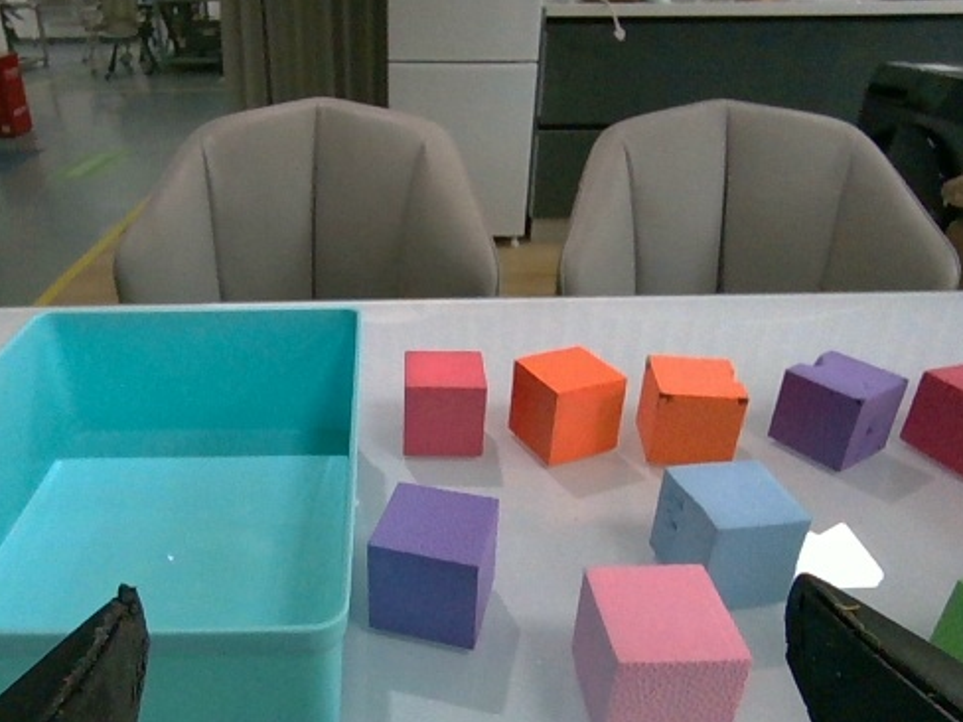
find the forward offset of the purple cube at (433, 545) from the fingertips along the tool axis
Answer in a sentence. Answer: Projected onto the approach axis, the distance from the fingertips to the purple cube at (433, 545) comes to 238 mm.
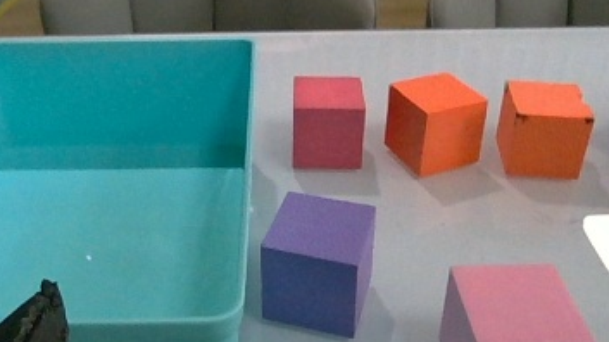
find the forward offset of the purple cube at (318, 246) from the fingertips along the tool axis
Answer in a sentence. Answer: Projected onto the approach axis, the distance from the fingertips to the purple cube at (318, 246) comes to 238 mm.
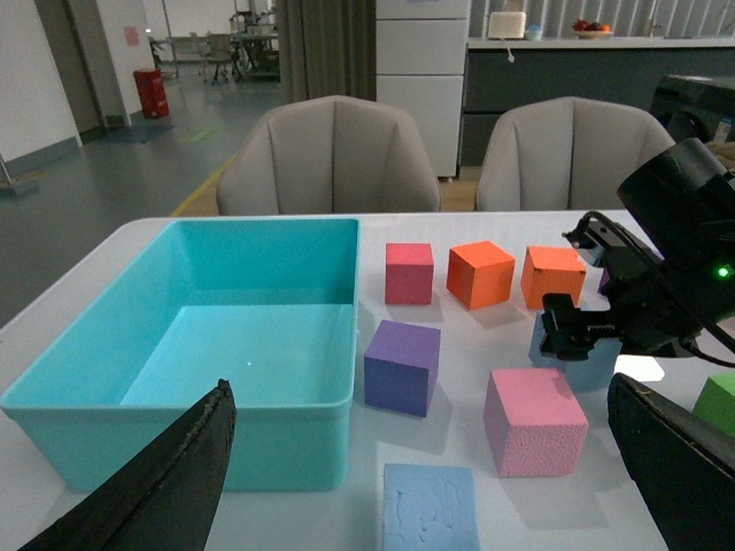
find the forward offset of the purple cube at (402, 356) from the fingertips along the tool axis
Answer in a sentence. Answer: Projected onto the approach axis, the distance from the fingertips to the purple cube at (402, 356) comes to 237 mm.
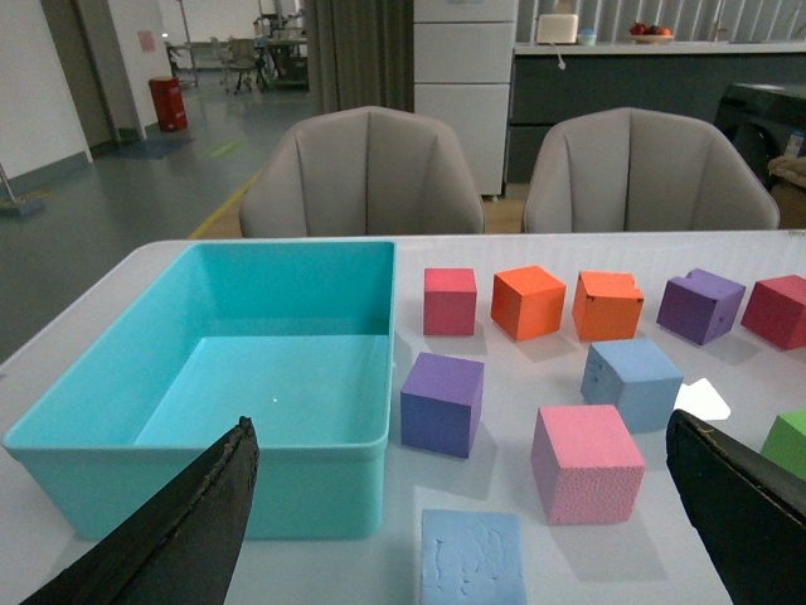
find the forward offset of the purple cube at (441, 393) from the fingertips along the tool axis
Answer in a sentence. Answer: Projected onto the approach axis, the distance from the fingertips to the purple cube at (441, 393) comes to 235 mm.
